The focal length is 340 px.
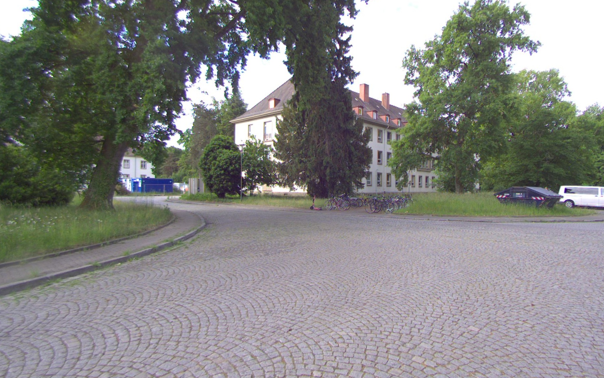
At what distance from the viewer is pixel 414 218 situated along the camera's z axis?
15143mm

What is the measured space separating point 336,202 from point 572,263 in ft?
60.7

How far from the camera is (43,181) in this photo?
20046 mm

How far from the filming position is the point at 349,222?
13869 millimetres

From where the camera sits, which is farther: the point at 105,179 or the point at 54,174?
the point at 54,174

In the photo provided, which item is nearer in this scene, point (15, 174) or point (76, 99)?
point (76, 99)

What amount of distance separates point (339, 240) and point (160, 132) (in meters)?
7.10

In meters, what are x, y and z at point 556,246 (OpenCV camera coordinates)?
(6.39, 1.38, 8.36)

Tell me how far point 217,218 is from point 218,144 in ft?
69.9

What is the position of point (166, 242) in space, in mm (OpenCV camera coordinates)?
(-3733, 1408, 9627)

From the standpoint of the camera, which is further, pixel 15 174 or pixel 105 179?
pixel 15 174

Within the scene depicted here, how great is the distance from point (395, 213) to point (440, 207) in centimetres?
347

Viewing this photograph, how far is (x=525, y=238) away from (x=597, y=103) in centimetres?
5742

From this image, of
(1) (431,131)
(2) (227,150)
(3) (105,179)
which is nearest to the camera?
(3) (105,179)

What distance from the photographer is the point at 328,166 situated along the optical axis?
29840 millimetres

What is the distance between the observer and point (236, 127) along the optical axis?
184 feet

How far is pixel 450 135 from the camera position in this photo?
145 ft

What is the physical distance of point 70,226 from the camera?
8885mm

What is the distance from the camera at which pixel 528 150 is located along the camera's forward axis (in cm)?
4554

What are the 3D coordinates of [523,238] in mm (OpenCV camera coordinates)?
(6301, 1355, 9536)

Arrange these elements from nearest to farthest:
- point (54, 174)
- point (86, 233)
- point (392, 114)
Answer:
1. point (86, 233)
2. point (54, 174)
3. point (392, 114)

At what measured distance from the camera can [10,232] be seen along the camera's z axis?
766 centimetres

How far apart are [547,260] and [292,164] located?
2507cm
